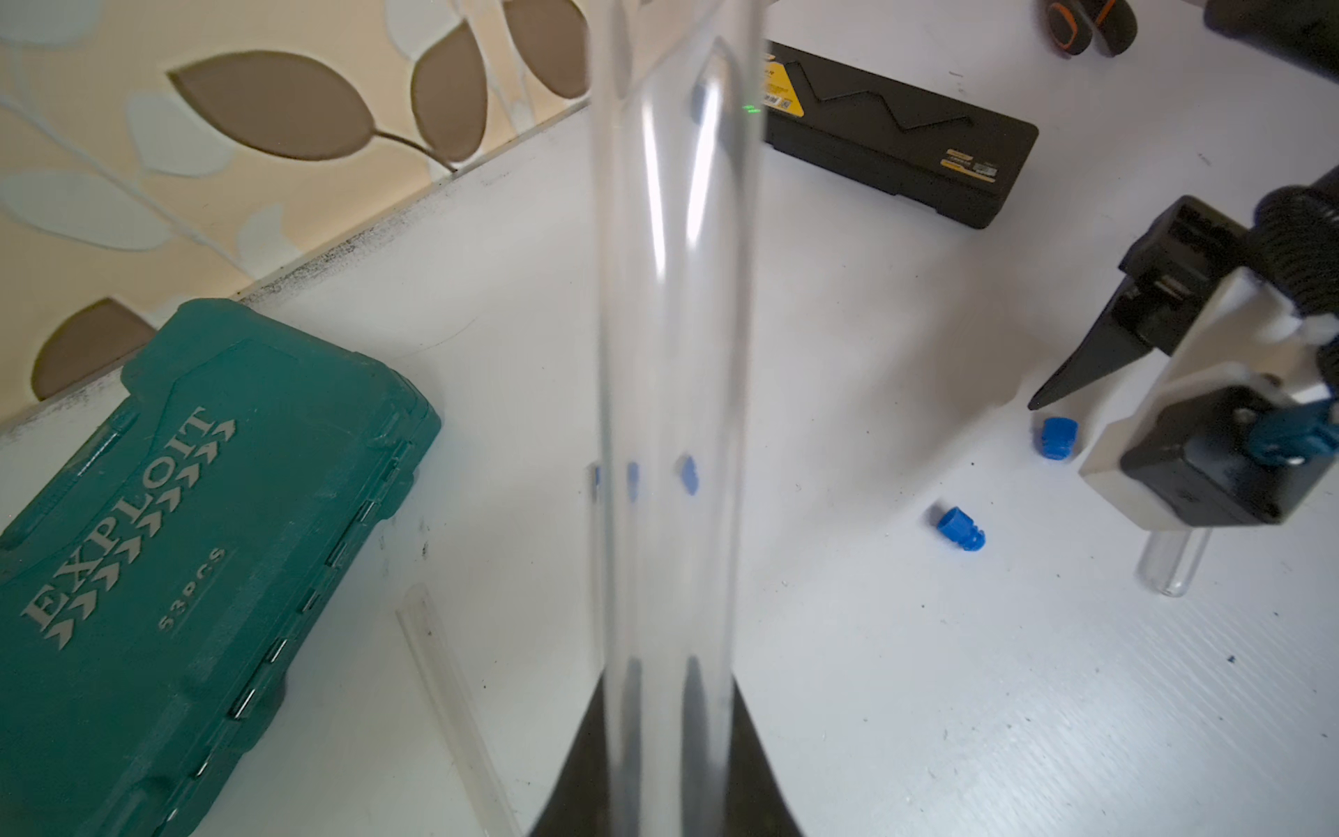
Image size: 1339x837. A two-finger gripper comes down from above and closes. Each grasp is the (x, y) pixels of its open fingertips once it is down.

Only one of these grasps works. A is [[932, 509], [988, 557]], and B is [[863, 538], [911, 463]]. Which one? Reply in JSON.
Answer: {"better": "A", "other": "misses"}

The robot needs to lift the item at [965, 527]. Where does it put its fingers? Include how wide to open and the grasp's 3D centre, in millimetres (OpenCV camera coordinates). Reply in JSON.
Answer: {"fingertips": [[939, 558], [976, 509]], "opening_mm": 36, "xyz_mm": [160, 60, 258]}

